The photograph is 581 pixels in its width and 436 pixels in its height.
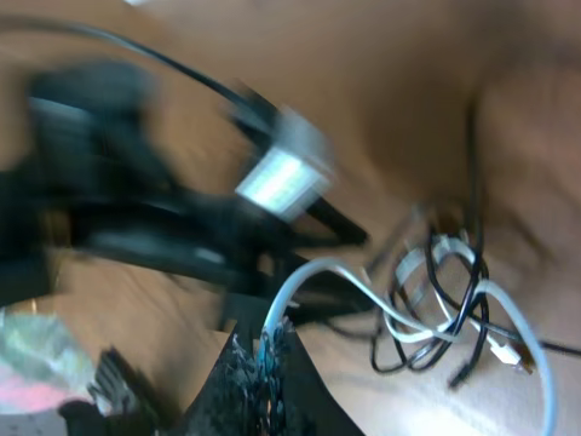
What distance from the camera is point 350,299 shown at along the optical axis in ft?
0.870

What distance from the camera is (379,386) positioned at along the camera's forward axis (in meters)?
0.368

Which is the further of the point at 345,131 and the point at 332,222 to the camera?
the point at 345,131

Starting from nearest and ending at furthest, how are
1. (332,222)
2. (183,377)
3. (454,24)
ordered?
(332,222), (454,24), (183,377)

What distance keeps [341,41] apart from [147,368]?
22.17 inches

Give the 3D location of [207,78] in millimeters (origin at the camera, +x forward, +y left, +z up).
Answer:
(629, 136, 228)

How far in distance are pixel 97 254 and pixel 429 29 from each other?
1.177ft

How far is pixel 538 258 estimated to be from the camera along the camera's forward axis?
0.305m

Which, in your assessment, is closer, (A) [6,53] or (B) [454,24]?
(B) [454,24]

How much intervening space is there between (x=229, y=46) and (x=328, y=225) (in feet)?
1.429

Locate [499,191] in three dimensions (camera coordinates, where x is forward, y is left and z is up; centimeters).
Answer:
(32.8, -16.5, 2.1)

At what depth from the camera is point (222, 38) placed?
61.9 cm

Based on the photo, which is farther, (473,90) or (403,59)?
(403,59)

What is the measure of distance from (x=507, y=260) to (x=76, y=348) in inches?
43.47

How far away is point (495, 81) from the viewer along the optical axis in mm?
342

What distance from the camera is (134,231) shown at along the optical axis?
229mm

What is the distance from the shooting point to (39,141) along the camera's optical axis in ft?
0.600

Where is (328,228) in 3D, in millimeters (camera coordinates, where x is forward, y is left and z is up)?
(289, -27, -7)

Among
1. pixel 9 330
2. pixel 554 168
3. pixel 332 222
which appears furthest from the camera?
pixel 9 330

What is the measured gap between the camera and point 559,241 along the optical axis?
0.298 meters

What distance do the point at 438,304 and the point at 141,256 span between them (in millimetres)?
249

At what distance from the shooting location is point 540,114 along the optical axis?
0.318 meters
